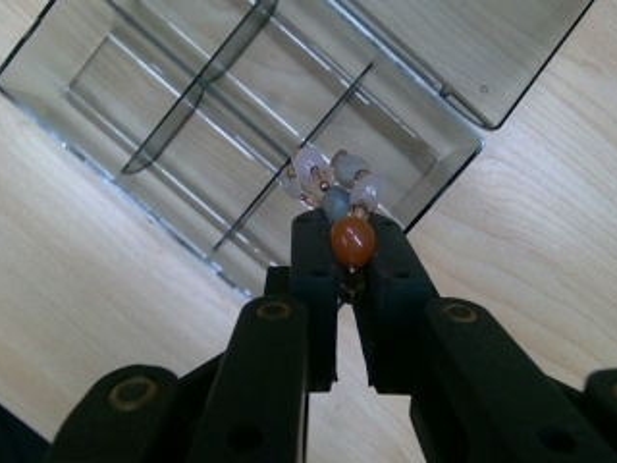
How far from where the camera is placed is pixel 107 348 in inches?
9.46

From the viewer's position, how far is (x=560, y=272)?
0.234 metres

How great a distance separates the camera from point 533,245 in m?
0.232

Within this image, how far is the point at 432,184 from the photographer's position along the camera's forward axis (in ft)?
0.671

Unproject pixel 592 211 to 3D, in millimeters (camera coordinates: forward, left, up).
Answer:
(230, -157, 11)

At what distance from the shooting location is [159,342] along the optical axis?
24.0cm

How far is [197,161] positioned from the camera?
22.8 centimetres

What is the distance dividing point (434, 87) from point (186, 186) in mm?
144

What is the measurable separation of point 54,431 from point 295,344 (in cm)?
25.5

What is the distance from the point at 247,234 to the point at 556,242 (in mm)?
171

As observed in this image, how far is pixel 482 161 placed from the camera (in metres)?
0.227

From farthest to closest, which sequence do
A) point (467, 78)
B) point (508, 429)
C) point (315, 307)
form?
1. point (467, 78)
2. point (315, 307)
3. point (508, 429)

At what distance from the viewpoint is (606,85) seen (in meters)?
0.223

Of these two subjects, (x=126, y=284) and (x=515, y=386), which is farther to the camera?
(x=126, y=284)

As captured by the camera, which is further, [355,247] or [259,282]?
[259,282]

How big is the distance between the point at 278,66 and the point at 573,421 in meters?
0.210

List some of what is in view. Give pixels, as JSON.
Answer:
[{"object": "beaded bracelet", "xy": [338, 193]}]

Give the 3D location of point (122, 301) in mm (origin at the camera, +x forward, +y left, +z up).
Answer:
(237, 106, -40)
